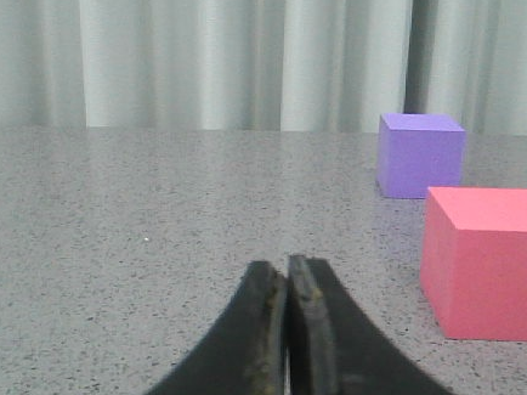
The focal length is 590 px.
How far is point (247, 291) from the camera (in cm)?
9.8
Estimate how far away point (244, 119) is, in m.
0.724
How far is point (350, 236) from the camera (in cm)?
41.6
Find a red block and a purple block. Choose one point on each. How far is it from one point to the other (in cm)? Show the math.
Red block: pixel (500, 250), depth: about 28.5 cm
Purple block: pixel (420, 145), depth: about 47.9 cm
Gap across the image: about 5.7 cm
Depth gap = 47.9 - 28.5 = 19.4 cm
Straight-line distance = sqrt(gap across the image^2 + depth gap^2) = sqrt(5.7^2 + 19.4^2) = 20.2 cm
